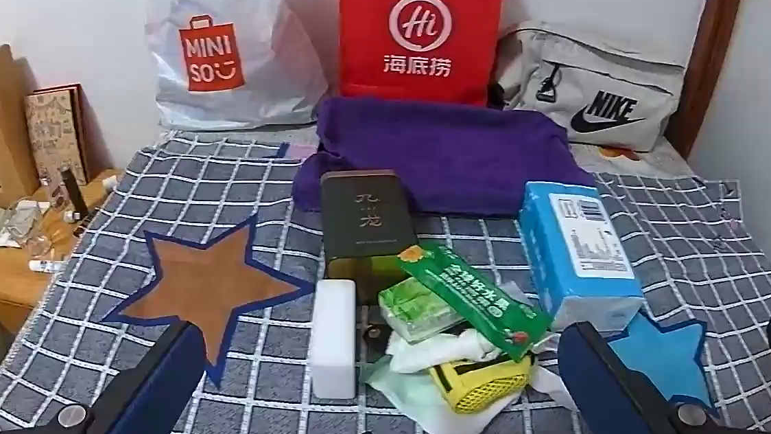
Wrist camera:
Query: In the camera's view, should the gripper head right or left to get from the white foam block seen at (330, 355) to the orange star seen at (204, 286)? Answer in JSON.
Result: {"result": "left"}
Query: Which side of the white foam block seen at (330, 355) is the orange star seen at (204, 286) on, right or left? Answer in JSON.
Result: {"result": "left"}
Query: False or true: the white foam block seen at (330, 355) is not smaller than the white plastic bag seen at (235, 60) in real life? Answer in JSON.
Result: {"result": "false"}
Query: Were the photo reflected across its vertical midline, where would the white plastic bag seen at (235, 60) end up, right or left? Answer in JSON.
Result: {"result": "right"}
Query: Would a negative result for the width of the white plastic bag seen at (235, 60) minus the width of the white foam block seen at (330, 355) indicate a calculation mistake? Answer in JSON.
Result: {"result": "yes"}
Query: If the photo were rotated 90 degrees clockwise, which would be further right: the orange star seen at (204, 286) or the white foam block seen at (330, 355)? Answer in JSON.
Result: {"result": "the orange star"}
